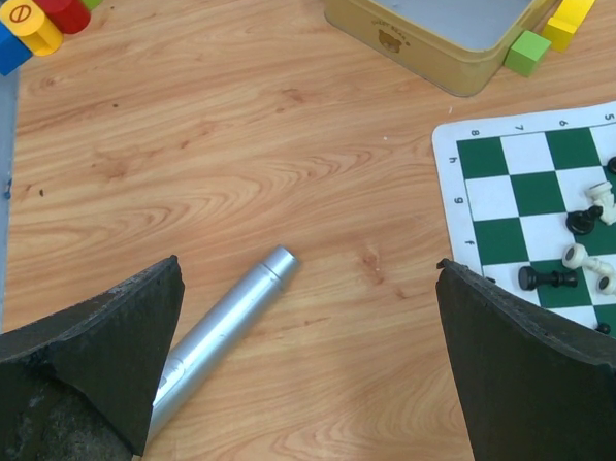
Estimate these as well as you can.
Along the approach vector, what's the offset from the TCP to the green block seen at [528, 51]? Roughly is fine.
271 millimeters
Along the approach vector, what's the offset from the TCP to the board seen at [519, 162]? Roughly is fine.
190 millimeters
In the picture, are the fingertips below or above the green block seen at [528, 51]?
below
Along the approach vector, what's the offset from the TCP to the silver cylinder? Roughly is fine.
64 millimeters
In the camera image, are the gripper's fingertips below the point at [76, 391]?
nope
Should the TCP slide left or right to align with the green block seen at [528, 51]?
right
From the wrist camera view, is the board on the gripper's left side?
nope
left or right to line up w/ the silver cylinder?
left
